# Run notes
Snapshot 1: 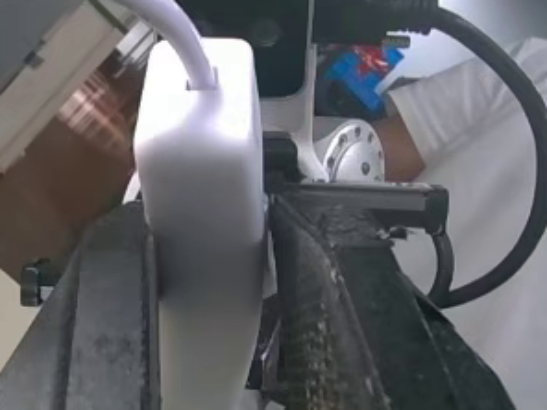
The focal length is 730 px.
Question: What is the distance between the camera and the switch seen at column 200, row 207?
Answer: 91 millimeters.

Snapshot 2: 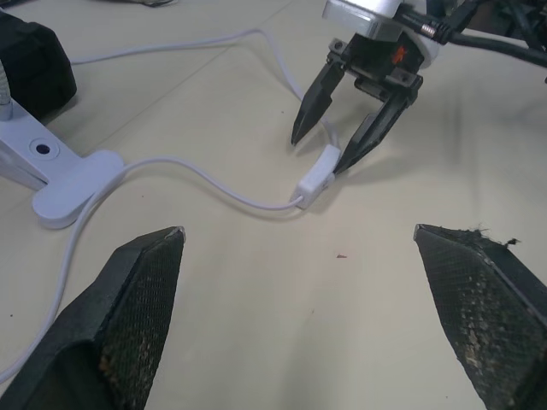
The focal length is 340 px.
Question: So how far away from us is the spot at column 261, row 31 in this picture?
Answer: 440 millimeters.

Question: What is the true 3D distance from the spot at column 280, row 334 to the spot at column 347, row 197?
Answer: 119 millimeters.

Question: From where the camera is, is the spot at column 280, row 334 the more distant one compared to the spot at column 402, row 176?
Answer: No.

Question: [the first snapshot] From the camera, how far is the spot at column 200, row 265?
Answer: 98 millimeters.

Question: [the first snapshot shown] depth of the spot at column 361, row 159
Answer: 318 millimeters.

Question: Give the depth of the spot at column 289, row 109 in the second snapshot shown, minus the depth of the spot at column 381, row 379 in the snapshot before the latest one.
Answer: 264 millimeters.

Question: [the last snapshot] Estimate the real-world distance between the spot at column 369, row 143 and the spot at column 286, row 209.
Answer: 80 millimeters.

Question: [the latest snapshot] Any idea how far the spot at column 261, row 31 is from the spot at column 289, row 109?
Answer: 175 millimeters.

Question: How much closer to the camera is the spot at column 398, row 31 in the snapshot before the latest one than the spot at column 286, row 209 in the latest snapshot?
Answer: 34 millimeters.

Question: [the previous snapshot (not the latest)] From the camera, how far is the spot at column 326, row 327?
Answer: 78 millimeters.

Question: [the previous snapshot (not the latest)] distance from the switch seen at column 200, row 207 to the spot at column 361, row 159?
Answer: 232 millimeters.

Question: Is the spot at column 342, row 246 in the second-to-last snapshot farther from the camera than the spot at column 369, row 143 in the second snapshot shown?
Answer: No.

